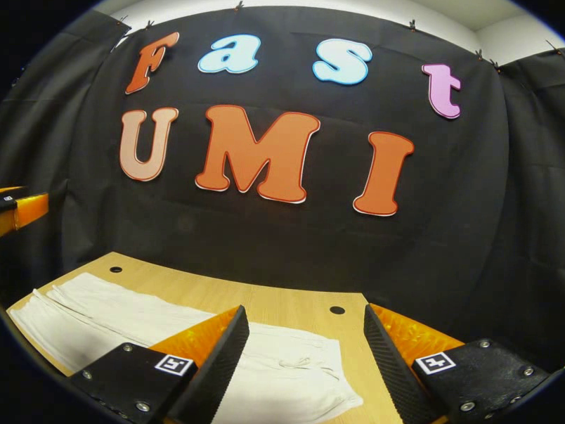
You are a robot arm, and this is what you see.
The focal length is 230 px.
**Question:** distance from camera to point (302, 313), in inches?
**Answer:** roughly 26.0 in

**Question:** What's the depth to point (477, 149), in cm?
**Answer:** roughly 68.7 cm

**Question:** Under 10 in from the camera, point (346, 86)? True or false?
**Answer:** false

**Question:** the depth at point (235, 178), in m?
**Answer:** roughly 0.752 m

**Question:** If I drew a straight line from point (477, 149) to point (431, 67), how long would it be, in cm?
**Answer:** roughly 47.9 cm

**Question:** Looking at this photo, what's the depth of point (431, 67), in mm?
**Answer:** roughly 630 mm

